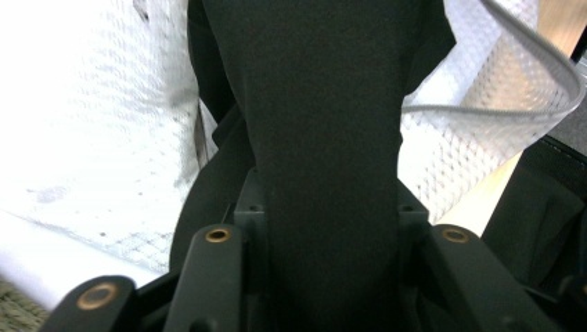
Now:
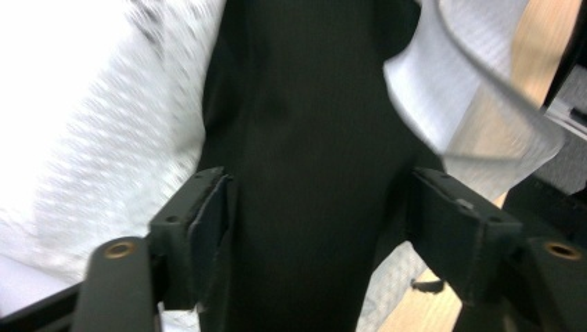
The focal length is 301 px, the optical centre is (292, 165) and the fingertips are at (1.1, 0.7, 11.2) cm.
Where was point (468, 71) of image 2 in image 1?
[490, 18]
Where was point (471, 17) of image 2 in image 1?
out of view
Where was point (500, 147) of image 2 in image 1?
[517, 104]
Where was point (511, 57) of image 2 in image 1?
[539, 3]
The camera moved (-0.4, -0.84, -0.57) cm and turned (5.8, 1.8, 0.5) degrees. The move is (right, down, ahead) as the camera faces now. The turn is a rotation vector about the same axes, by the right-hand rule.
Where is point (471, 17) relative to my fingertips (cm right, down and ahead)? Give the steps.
Match in image 1: out of view, so can't triangulate
Depth ~ 21.8 cm
Right of the camera ~ 13.2 cm
Down from the camera ~ -10.9 cm
Offset = (right, down, depth) - fingertips = (13.2, -10.9, 21.8) - (1.1, 0.7, 11.2) = (12.1, -11.6, 10.6) cm
Between the fingers? no
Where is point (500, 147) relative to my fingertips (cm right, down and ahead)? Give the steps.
Match in image 1: (517, 104)
Lens distortion: small
With the camera's turn undone = (517, 104) rotated by (-5.8, -1.8, -0.5) degrees = (499, 134)
Shift in y = 134 - 147 = -13 px
Pixels from centre = 134 - 165 = -31 px
Depth = (focal length * move down - pixels from centre * move ahead) / shift = (301 * (-0.84) - (-31) * (-0.57)) / (-13) = (-252.84 - 17.67) / (-13) = -270.51 / (-13) = 20.8 cm
Right of the camera ~ 14.6 cm
Down from the camera ~ -1.3 cm
Offset = (right, down, depth) - fingertips = (14.6, -1.3, 20.8) - (1.1, 0.7, 11.2) = (13.5, -2.0, 9.6) cm
Between the fingers? no
